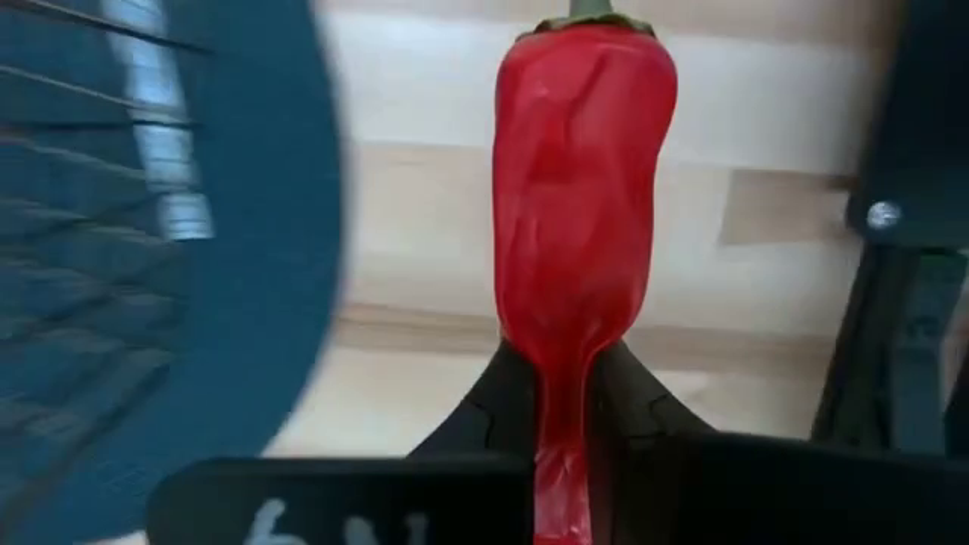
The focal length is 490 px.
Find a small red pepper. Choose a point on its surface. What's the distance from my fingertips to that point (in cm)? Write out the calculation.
Where the fingertips would meet: at (539, 359), depth ≈ 10.9 cm
Small red pepper: at (586, 74), depth ≈ 8.1 cm
Ahead = object depth − fingertip depth = 8.1 − 10.9 = -2.8 cm
Right of the fingertips ≈ 0.5 cm
Down from the fingertips ≈ -5.2 cm
Distance = √(ahead² + right² + down²) = √((-2.8)² + 0.5² + (-5.2)²) = 5.9 cm
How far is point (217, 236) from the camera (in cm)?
20.4
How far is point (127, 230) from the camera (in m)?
0.204
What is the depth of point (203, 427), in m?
0.225
